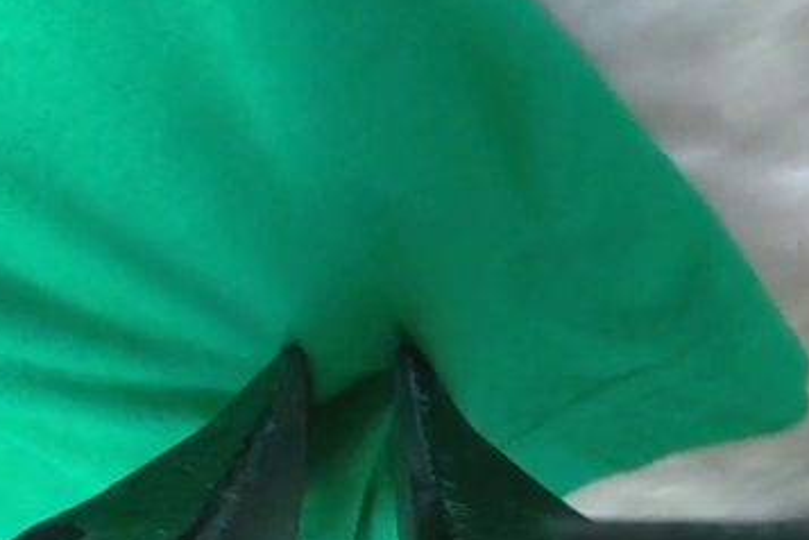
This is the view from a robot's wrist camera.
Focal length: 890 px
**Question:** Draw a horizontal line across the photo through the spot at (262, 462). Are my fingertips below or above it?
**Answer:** above

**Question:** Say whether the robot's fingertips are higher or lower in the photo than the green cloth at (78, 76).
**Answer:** lower

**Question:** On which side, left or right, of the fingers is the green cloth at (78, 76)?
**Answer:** left

